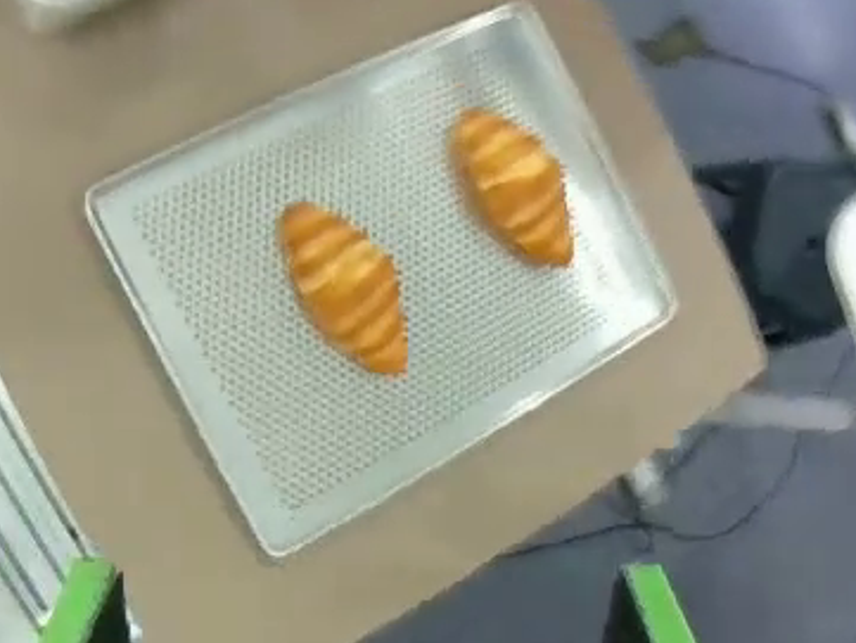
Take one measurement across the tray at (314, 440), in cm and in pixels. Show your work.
Actual span: about 30.8 cm
Endpoints: (300, 92), (481, 439)
Apparent span = sqrt((481 - 300)^2 + (439 - 92)^2) = 391 px
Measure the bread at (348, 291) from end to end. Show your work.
Actual span: about 12.3 cm
Endpoints: (321, 210), (374, 370)
Apparent span = sqrt((374 - 321)^2 + (370 - 210)^2) = 169 px
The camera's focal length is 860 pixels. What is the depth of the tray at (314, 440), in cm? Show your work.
Depth = focal length * actual span / apparent span = 860 * 30.8 / 391 = 67.7 cm
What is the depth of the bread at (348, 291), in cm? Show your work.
Depth = focal length * actual span / apparent span = 860 * 12.3 / 169 = 62.6 cm
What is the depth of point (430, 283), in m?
0.67
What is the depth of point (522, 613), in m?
1.66
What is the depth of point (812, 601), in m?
1.88
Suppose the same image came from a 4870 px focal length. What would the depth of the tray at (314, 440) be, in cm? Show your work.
Depth = focal length * actual span / apparent span = 4870 * 30.8 / 391 = 383.6 cm
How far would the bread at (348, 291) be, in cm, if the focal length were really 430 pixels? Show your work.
Depth = focal length * actual span / apparent span = 430 * 12.3 / 169 = 31.3 cm
